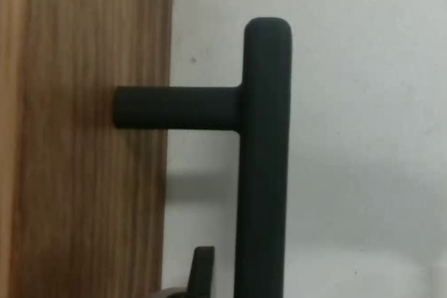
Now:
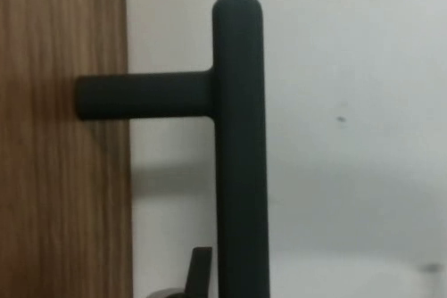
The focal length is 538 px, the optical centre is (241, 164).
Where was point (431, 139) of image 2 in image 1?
out of view
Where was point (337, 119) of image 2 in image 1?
out of view
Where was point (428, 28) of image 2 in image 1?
out of view
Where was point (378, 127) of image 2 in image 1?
out of view
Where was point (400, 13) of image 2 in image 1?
out of view
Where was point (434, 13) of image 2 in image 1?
out of view
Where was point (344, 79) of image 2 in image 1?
out of view
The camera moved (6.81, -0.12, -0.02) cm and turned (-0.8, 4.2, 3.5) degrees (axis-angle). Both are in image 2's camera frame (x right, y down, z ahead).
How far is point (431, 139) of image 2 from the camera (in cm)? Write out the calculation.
Match in image 1: out of view, so can't triangulate
Depth ≈ 21.9 cm
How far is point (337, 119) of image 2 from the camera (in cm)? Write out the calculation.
Match in image 1: out of view, so can't triangulate
Depth ≈ 22.4 cm
